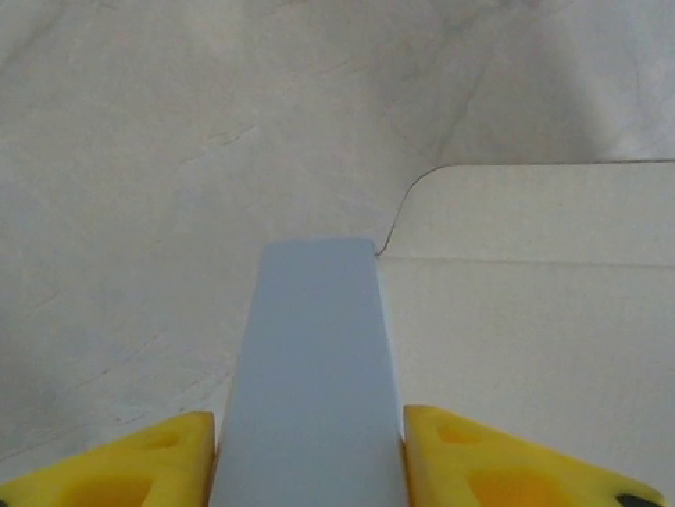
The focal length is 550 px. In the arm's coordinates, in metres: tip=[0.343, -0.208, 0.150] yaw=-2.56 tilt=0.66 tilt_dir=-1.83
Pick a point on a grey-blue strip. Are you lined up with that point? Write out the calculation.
Grey-blue strip: at (309, 491)
Where the gripper would land, going straight down: (303, 441)
Gap right in the picture ≈ -0.008 m
Gap up in the picture ≈ -0.001 m
Picture right, in the arm's axes = (cos(yaw), sin(yaw)) = (cos(-2.56), sin(-2.56)) = (-0.836, -0.549)
Picture up, in the arm's axes = (-sin(yaw), cos(yaw)) = (0.549, -0.836)
Move = gap right × picture right + gap up × picture up = -0.008 × (-0.836, -0.549) + (-0.001) × (0.549, -0.836) = (0.006, 0.005) m
New position = tip + move = (0.343, -0.208) + (0.006, 0.005) = (0.349, -0.203) m
Distance to move = √(0.006² + 0.005²) = 0.008 m
Lined up (within 0.02 m)? 0.008 < 0.02, so yes
